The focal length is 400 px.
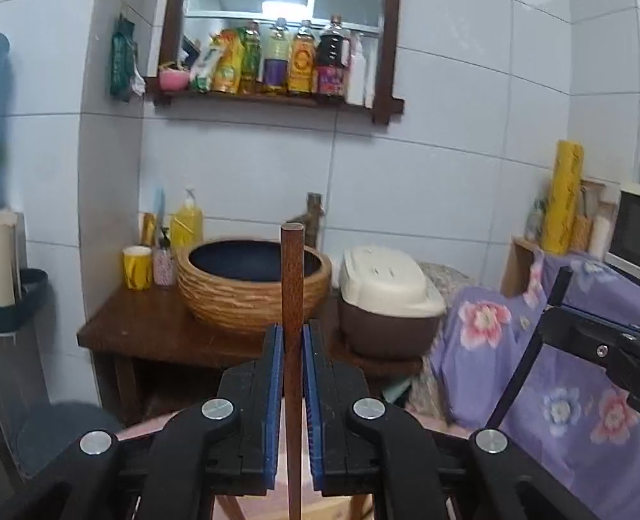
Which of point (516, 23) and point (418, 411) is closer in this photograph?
point (418, 411)

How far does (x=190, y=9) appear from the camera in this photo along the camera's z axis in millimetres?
987

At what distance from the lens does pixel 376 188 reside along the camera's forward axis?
1.212 meters

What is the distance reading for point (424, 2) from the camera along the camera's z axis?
1037 millimetres

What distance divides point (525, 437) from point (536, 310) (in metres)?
0.365

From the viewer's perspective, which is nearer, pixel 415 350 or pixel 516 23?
pixel 415 350

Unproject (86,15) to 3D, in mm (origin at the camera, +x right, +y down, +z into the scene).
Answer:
(-494, -518, 609)

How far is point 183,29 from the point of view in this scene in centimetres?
100.6

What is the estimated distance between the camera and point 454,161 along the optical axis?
1211mm

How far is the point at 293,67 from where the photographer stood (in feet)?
3.264

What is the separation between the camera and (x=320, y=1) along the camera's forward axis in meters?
1.023

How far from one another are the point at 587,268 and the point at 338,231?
775mm

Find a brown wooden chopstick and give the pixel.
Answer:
[292, 290]

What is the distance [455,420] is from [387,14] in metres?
1.132

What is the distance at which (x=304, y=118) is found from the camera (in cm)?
112.3

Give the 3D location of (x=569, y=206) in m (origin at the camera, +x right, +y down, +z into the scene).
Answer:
(0.796, -0.153, 1.060)

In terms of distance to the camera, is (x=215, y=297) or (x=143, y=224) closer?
(x=215, y=297)

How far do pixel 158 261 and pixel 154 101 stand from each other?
48.2cm
